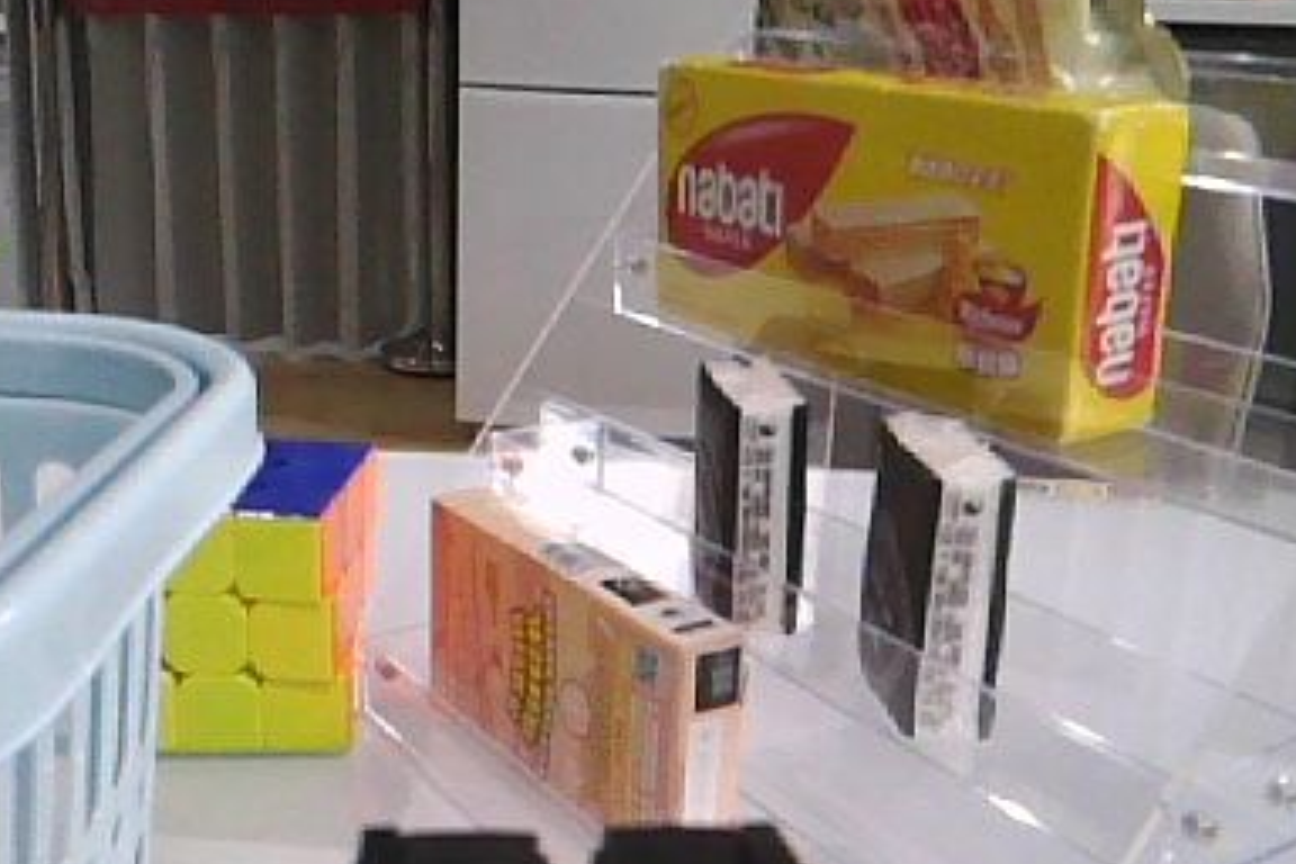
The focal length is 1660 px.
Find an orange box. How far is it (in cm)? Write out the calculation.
Location: (960, 244)
Edge pixels: (896, 388), (926, 82)
Apparent span = √((926 - 896)² + (388 - 82)²) = 307 px
Physical span ≈ 9.1 cm
Distance from the camera = focal length × physical span / apparent span = 1660 × 9.1 / 307 = 49.2 cm
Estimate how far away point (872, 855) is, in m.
0.531
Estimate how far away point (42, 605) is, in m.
0.240
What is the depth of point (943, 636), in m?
0.436
